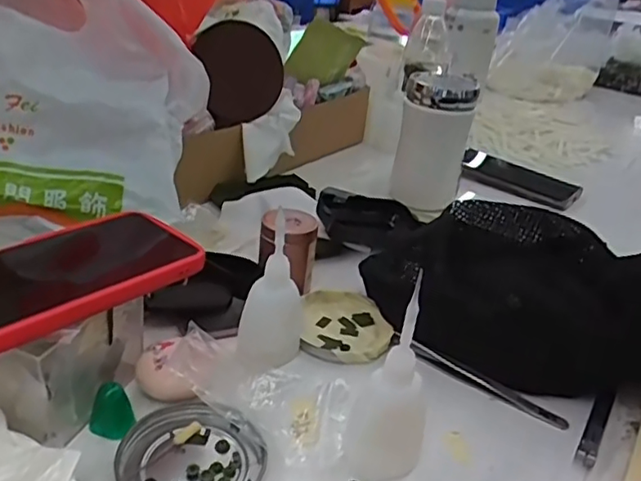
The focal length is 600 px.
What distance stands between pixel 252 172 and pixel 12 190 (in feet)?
0.82

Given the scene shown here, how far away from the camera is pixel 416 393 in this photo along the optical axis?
12.71 inches

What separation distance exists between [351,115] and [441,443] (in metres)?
0.59

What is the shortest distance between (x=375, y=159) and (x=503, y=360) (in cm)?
43.2

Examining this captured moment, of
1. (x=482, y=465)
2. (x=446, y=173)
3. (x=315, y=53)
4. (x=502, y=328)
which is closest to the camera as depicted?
(x=482, y=465)

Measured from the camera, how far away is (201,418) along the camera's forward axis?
0.36m

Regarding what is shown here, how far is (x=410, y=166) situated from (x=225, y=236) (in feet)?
0.83

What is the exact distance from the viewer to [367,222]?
1.944 ft

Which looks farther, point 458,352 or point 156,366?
point 458,352

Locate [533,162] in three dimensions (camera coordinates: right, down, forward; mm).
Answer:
(304, -111, 854)

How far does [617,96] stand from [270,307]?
1.29 meters

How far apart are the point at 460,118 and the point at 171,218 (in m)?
0.32

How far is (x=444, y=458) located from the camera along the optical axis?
35.6 centimetres

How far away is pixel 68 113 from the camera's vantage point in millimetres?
473

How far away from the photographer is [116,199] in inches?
19.31

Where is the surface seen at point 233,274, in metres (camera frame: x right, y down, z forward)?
(-0.069, 0.027, 0.473)

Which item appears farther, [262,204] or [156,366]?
[262,204]

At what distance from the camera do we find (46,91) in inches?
18.27

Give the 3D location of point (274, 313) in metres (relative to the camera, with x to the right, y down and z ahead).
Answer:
(-0.030, 0.048, 0.395)

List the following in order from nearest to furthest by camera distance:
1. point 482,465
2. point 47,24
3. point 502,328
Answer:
point 482,465
point 502,328
point 47,24

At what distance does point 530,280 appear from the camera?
395mm

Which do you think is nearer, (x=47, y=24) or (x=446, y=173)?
(x=47, y=24)

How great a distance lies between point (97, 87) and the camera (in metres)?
0.48
